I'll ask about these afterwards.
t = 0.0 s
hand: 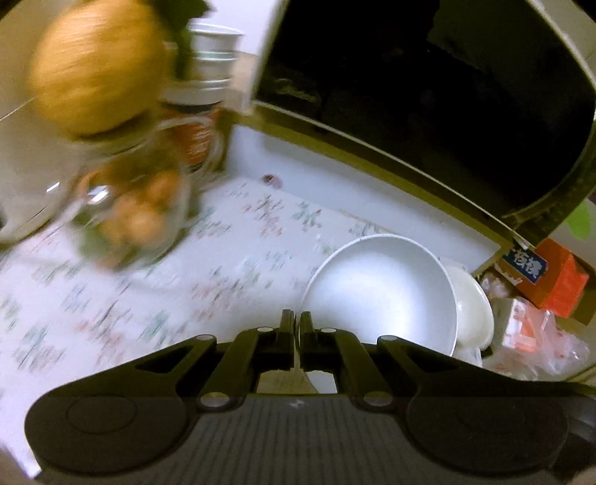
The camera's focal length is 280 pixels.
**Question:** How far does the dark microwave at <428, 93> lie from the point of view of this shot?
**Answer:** around 201 mm

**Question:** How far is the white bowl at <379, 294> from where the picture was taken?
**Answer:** around 192 mm

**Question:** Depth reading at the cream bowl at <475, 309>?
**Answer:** around 321 mm

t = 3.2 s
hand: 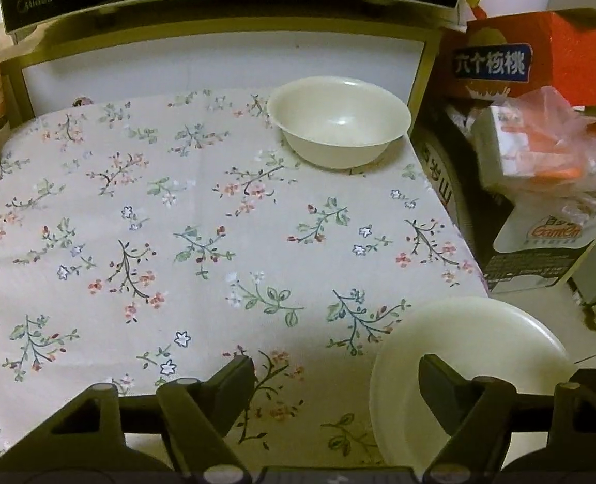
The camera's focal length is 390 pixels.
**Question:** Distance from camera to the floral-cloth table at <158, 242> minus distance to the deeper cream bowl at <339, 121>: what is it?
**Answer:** around -96 mm

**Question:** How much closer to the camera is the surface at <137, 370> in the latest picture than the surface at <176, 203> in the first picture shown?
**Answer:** 40 mm

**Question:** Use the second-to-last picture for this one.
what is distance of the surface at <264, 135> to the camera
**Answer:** around 320 mm

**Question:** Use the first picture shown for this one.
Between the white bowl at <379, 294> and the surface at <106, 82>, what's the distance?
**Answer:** around 222 mm

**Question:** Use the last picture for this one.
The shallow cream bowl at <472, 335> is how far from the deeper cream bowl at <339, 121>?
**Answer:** around 236 mm

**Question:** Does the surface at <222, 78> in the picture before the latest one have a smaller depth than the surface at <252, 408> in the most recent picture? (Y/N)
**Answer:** N

